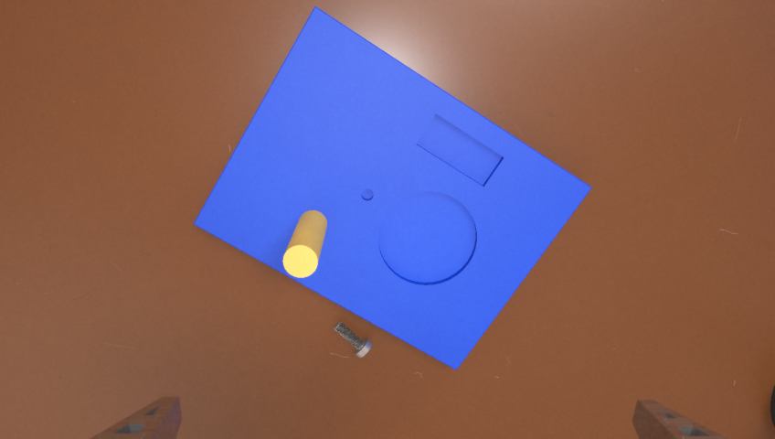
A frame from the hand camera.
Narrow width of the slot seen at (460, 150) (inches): 0.7 in
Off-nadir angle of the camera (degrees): 17°
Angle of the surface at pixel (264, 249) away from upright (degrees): 90°
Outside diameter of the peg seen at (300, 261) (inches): 0.6 in
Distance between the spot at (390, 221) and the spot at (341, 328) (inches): 2.6 in
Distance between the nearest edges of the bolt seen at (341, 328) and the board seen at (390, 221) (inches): 0.4 in
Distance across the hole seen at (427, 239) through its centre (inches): 2.0 in
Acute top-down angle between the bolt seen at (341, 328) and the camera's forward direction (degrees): 41°
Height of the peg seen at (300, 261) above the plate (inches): 2.1 in
